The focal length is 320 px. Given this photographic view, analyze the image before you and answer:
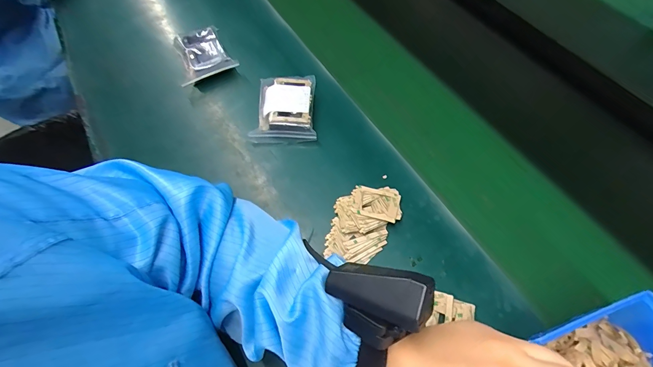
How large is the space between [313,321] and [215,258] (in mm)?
103

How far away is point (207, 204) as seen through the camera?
0.277 metres

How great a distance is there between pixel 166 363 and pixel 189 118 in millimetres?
377

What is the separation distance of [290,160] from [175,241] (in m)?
0.210

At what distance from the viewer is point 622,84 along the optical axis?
60.0 cm

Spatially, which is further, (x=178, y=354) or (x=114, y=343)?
(x=178, y=354)

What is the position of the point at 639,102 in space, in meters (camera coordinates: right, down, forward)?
(0.586, -0.153, 0.600)

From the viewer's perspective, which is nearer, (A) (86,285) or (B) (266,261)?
(A) (86,285)

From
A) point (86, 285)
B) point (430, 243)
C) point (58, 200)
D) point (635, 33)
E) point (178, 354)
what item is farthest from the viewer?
point (635, 33)

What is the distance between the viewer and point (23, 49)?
757mm

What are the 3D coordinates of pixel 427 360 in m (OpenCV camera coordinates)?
(0.063, 0.111, 0.201)

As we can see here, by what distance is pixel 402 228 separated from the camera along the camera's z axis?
37.1 centimetres

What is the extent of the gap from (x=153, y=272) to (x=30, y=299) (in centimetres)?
8.1

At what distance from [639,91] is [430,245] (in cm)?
56.8

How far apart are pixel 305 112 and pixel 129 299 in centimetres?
30.0

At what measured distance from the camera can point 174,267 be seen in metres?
0.247

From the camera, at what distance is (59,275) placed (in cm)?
16.8

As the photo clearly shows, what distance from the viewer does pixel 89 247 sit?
192 mm

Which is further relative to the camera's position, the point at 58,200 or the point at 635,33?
the point at 635,33

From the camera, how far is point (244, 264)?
25.4 centimetres

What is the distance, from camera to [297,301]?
0.225 metres

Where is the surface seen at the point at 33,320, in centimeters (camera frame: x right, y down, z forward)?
(-14.0, 6.5, 15.3)

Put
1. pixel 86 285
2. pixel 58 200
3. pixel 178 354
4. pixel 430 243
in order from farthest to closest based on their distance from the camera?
pixel 430 243, pixel 178 354, pixel 58 200, pixel 86 285
